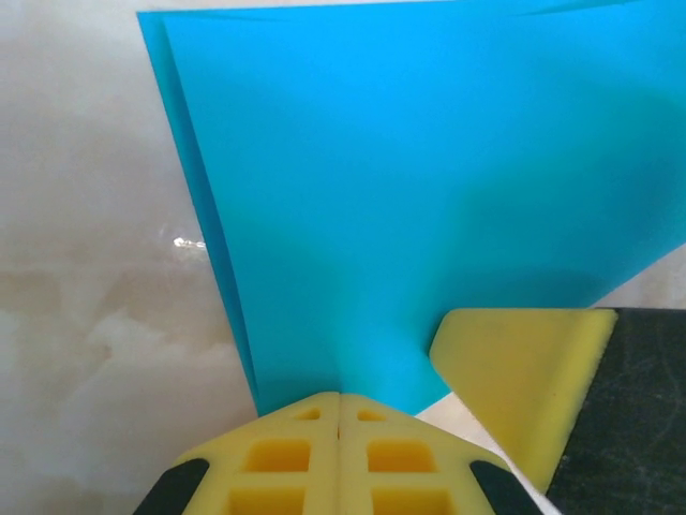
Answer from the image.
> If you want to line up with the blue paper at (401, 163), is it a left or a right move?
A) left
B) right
B
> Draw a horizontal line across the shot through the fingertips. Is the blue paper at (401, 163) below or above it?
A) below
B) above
B
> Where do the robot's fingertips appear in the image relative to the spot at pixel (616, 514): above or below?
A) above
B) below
A
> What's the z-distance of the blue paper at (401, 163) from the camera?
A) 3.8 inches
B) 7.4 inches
A
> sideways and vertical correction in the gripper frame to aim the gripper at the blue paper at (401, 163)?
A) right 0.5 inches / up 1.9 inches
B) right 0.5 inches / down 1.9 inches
A
